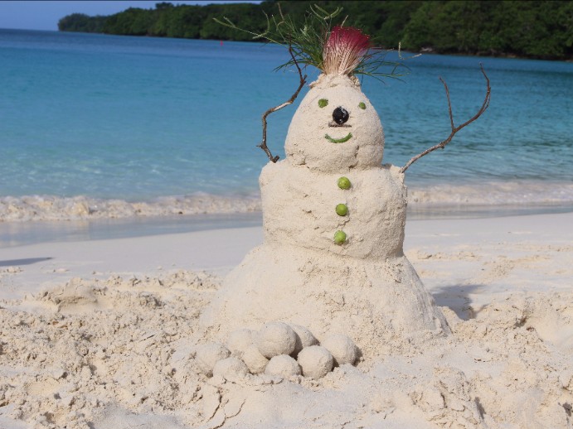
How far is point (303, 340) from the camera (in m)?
3.991
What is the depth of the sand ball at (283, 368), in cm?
376.0
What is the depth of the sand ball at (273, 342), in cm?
383.6
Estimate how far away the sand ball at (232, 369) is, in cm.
376.2
